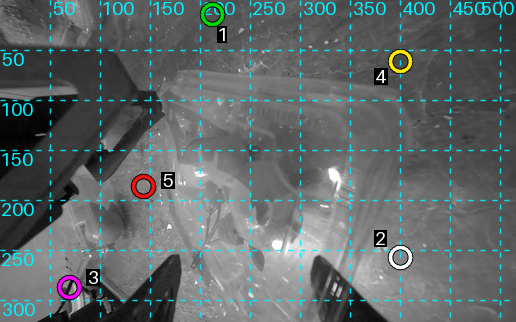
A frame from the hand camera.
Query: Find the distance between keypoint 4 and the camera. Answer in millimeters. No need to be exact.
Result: 134 mm
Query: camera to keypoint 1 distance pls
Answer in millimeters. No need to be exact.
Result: 216 mm
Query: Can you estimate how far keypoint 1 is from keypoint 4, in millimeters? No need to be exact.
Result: 200 mm
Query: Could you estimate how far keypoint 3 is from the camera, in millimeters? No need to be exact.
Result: 426 mm
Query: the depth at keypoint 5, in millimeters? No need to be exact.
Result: 326 mm
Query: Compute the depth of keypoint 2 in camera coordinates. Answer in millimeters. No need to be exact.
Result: 145 mm
